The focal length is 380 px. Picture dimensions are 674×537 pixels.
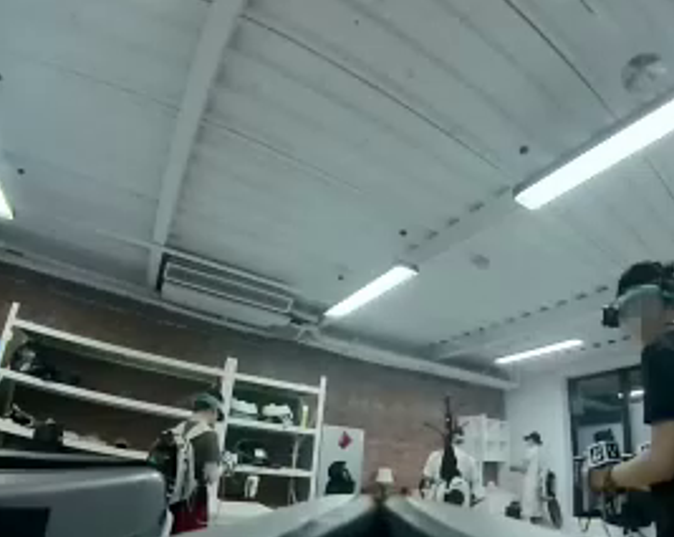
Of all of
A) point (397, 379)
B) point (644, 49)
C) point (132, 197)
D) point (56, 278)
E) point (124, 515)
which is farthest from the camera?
point (397, 379)

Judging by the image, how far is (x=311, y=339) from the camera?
14.406 ft

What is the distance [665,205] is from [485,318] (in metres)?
2.495

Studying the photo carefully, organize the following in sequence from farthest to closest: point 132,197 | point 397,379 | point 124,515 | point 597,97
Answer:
point 397,379
point 132,197
point 597,97
point 124,515

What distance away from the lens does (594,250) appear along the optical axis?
2.766m

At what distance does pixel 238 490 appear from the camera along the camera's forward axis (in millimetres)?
3029

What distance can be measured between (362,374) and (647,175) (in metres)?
3.807

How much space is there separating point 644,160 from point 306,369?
12.721ft

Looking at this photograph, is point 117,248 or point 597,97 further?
point 117,248

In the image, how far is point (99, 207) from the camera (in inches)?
115.82

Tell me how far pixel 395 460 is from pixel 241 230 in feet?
11.351

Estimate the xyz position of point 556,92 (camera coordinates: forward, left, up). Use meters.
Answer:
(1.640, -1.067, 0.913)

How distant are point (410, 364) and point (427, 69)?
3903 millimetres

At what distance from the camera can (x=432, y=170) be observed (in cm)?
228.6

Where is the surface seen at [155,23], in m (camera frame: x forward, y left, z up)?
(1.601, 0.874, 1.163)

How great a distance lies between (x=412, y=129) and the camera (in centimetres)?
203.7

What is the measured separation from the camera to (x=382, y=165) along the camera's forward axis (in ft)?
7.580

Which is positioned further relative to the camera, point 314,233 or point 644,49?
point 314,233

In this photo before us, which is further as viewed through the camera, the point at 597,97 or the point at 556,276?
the point at 556,276

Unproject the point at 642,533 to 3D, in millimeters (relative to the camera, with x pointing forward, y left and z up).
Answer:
(2963, -3551, -3087)

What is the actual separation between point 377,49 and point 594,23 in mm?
973

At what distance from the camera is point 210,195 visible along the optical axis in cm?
273.7

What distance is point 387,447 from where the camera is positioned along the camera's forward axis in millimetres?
4507
